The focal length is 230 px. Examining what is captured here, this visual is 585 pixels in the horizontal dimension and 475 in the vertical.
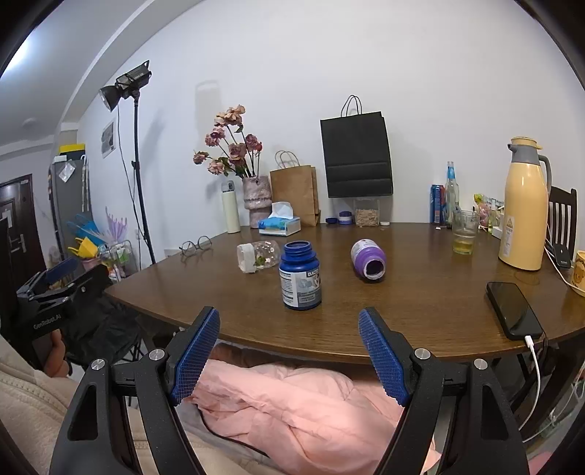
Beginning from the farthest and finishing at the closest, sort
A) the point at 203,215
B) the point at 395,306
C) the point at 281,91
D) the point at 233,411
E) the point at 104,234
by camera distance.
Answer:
1. the point at 104,234
2. the point at 203,215
3. the point at 281,91
4. the point at 395,306
5. the point at 233,411

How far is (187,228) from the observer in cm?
137.3

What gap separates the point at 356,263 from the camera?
420 millimetres

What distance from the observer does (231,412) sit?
246 millimetres

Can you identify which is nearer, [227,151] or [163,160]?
[227,151]

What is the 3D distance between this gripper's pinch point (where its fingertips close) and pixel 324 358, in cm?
16.2

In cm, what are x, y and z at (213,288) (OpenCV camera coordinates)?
(-16.2, 8.7, 45.8)

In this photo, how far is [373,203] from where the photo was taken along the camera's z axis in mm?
828

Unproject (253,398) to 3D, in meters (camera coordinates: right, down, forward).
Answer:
(-0.043, 0.185, 0.228)

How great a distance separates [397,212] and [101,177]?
2.673 m

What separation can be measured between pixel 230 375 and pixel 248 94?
47.37 inches

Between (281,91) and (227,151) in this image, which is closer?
(281,91)

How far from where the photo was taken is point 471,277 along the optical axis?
0.348 meters

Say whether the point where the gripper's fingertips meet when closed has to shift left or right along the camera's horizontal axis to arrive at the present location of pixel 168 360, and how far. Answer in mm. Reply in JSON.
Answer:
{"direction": "left", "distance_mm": 46}

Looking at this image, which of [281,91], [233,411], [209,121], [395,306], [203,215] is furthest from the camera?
[203,215]

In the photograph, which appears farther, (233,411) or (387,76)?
(387,76)

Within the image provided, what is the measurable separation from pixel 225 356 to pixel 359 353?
0.316m

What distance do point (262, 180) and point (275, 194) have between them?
91mm

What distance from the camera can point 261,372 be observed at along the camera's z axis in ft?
0.970

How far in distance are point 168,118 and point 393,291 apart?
5.270ft

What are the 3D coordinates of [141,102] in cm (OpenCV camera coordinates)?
(-118.3, -116.7, 122.9)

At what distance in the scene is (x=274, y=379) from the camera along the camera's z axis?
246 millimetres

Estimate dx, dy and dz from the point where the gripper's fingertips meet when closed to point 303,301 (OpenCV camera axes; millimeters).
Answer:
(21, 47, 210)

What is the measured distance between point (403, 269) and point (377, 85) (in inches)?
32.48

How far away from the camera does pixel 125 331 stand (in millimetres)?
857

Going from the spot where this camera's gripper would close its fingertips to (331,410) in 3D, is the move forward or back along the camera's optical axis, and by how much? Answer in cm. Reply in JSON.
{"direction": "forward", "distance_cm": 6.0}

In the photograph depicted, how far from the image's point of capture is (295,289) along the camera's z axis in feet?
1.097
